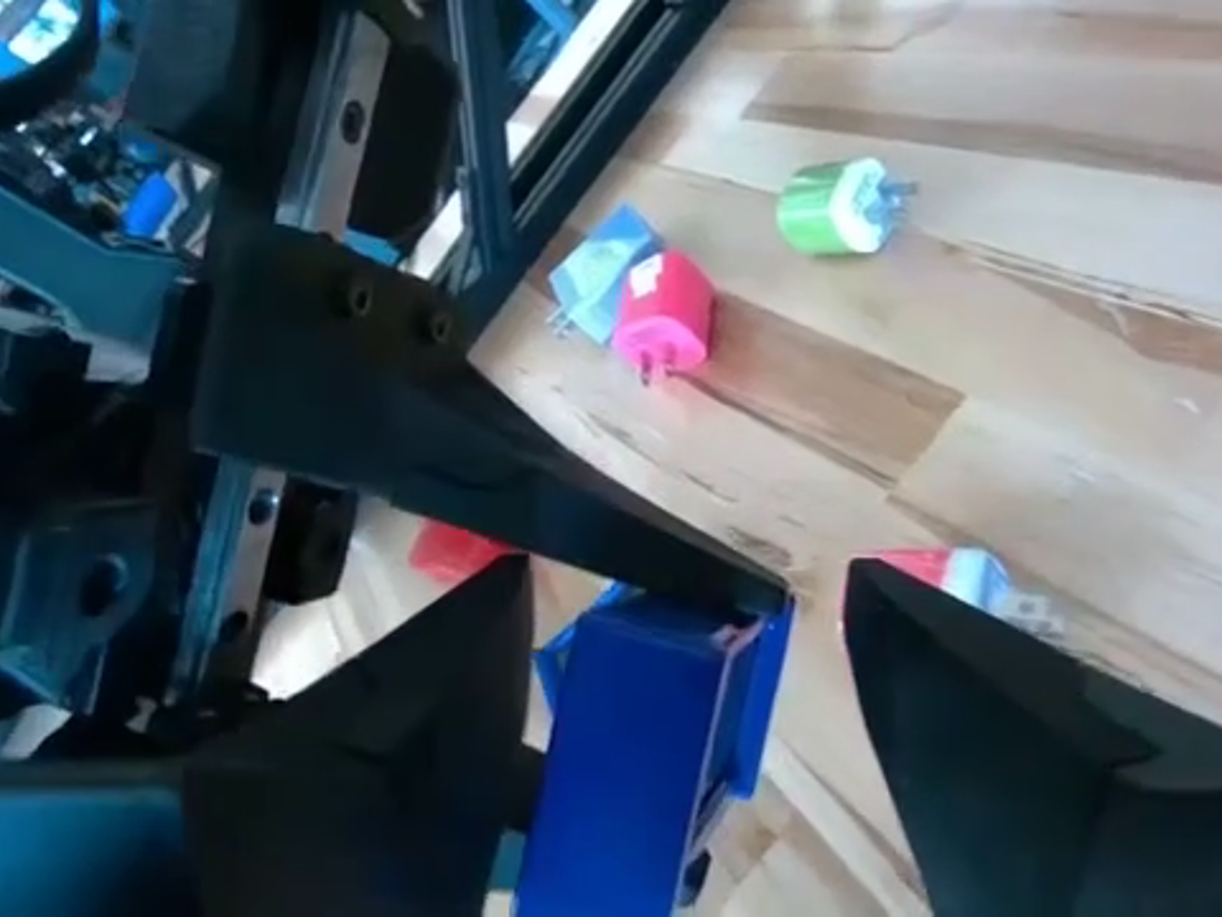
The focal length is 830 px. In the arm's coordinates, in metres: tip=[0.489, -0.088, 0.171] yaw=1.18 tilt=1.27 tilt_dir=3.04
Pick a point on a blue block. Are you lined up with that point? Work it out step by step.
Blue block: at (650, 742)
Where the gripper would land if lowered vertically: (692, 610)
Error right in the picture ≈ -0.001 m
Error up in the picture ≈ -0.022 m
Picture right, in the arm's axes = (cos(yaw), sin(yaw)) = (cos(1.18), sin(1.18)) = (0.381, 0.925)
Picture up, in the arm's axes = (-sin(yaw), cos(yaw)) = (-0.925, 0.381)
Move = error right × picture right + error up × picture up = -0.001 × (0.381, 0.925) + (-0.022) × (-0.925, 0.381) = (0.020, -0.009) m
New position = tip + move = (0.489, -0.088) + (0.020, -0.009) = (0.509, -0.097) m
Length of the move = √(0.020² + (-0.009)²) = 0.022 m
Lined up (within 0.02 m)? 0.022 ≥ 0.02, so no
